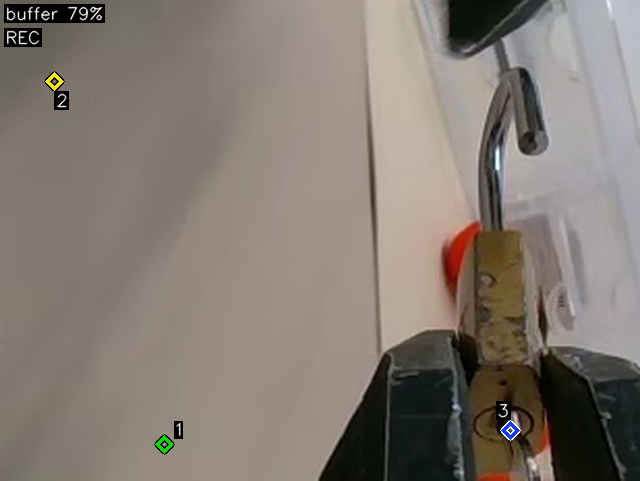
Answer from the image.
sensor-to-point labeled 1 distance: 217 mm
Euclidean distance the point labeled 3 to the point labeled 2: 162 mm
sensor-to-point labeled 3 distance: 95 mm
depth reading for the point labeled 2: 217 mm
